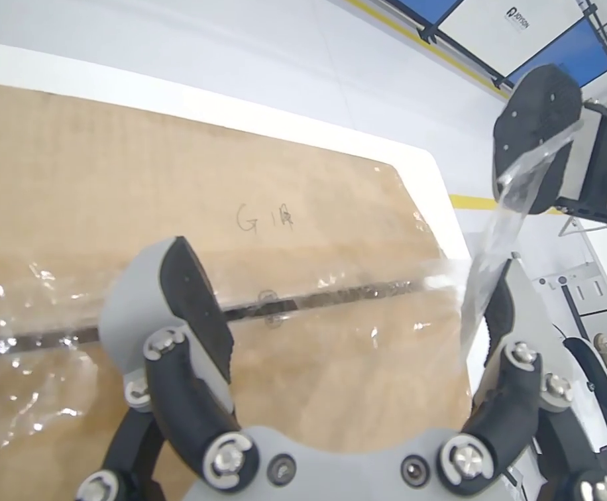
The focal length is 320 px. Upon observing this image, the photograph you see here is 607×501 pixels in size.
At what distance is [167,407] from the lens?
0.07 m

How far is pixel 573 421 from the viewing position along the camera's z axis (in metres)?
0.07

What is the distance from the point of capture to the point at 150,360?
0.265ft

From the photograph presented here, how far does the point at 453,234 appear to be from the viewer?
0.60 m

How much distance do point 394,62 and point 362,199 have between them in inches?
92.84

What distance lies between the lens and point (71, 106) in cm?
16.0

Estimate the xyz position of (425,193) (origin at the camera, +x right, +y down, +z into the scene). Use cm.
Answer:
(23.6, -11.2, 59.2)

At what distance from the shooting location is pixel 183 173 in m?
0.17

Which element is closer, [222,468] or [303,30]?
[222,468]

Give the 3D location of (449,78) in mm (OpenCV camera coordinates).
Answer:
(1255, -1500, 2561)

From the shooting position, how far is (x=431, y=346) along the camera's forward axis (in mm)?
221

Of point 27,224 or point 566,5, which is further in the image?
point 566,5

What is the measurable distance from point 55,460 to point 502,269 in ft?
0.53

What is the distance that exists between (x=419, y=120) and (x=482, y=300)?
2.23 metres

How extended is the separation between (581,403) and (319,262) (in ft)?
5.96

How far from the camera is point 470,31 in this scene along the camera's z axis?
2.61m

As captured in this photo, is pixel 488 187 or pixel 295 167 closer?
pixel 295 167

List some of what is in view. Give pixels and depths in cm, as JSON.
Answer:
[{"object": "tape strip", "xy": [491, 242], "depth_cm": 9.6}]
